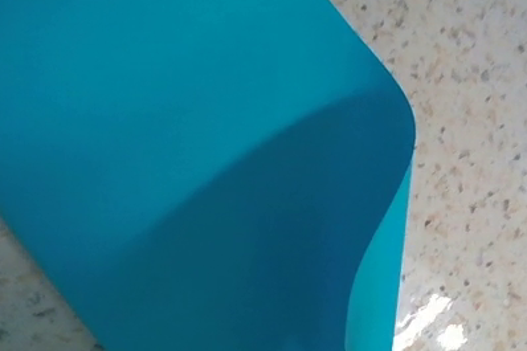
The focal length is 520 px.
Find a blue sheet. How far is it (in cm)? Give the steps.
Position in the image: (143, 80)
Edges: (17, 237), (329, 2)
Size in pixels = √((329 − 17)² + (237 − 2)²) = 391 px
Actual size ≈ 9.5 cm
Depth = focal length × actual size ÷ size in pixels = 520 × 9.5 ÷ 391 = 12.6 cm
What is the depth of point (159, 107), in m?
0.121
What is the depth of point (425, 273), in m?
0.150
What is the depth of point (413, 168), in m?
0.150
